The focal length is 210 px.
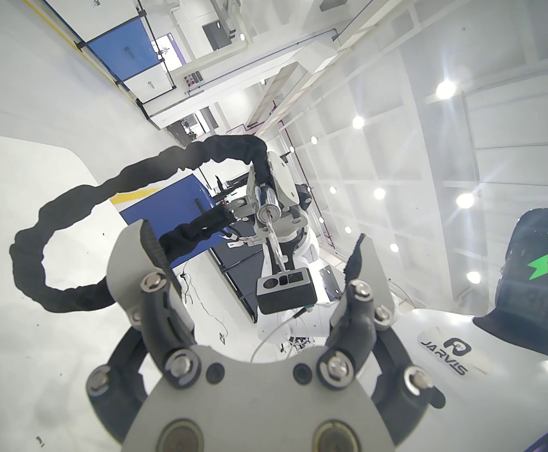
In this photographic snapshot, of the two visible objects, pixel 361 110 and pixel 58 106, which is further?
pixel 361 110

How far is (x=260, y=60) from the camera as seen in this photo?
3.82 m

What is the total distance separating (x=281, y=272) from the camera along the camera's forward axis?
214 mm

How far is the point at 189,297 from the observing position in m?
2.22

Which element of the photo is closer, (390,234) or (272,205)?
(272,205)

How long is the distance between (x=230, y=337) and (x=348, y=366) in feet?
10.16

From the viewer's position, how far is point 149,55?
3341 millimetres

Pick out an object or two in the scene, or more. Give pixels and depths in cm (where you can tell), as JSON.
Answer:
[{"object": "lock", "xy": [268, 206], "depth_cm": 17.7}, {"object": "key", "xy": [275, 242]}, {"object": "black sleeved cable", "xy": [127, 170]}]

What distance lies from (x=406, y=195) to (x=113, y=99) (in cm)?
552.0

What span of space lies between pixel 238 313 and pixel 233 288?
44.4cm

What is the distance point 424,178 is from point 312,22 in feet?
11.12

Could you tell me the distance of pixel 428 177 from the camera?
3.32 metres

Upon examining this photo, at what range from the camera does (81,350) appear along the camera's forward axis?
0.28 meters

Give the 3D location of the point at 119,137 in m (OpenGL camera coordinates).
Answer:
(-1.898, 1.233, -2.632)

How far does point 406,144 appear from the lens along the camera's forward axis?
11.273ft

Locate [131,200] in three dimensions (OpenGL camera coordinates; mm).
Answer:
(-1341, 307, -2071)

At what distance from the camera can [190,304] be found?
7.133ft

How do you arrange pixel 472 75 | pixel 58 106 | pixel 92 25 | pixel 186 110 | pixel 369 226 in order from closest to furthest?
1. pixel 58 106
2. pixel 472 75
3. pixel 92 25
4. pixel 186 110
5. pixel 369 226
